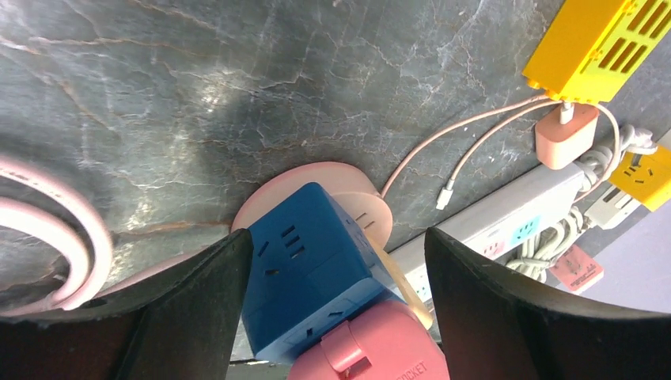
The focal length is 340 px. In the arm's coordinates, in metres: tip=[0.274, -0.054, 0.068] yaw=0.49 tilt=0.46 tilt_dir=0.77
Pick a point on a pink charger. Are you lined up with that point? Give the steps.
Pink charger: pixel (380, 347)
Spot straight below the gripper: (336, 233)
Error right in the picture ≈ -0.002 m
Error up in the picture ≈ -0.024 m
Picture right, in the arm's axes = (cos(yaw), sin(yaw)) = (cos(0.49), sin(0.49)) = (0.882, 0.471)
Picture up, in the arm's axes = (-sin(yaw), cos(yaw)) = (-0.471, 0.882)
Move = error right × picture right + error up × picture up = -0.002 × (0.882, 0.471) + (-0.024) × (-0.471, 0.882) = (0.010, -0.022) m
Target = tip + move = (0.274, -0.054) + (0.010, -0.022) = (0.284, -0.076) m
Distance to move = √(0.010² + (-0.022)²) = 0.024 m
Lined up (within 0.02 m)? 0.024 ≥ 0.02, so no
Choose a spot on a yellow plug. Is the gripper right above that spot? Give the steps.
Yellow plug: pixel (642, 178)
Spot straight below the gripper: (336, 233)
Error right in the picture ≈ 0.381 m
Error up in the picture ≈ -0.132 m (measured parallel to the ground, though from here the point appears above the landing spot)
Picture right, in the arm's axes = (cos(yaw), sin(yaw)) = (cos(0.49), sin(0.49)) = (0.882, 0.471)
Picture up, in the arm's axes = (-sin(yaw), cos(yaw)) = (-0.471, 0.882)
Move = error right × picture right + error up × picture up = 0.381 × (0.882, 0.471) + (-0.132) × (-0.471, 0.882) = (0.398, 0.063) m
Target = tip + move = (0.274, -0.054) + (0.398, 0.063) = (0.672, 0.009) m
Distance to move = √(0.398² + 0.063²) = 0.403 m
Lined up (within 0.02 m)? 0.403 ≥ 0.02, so no
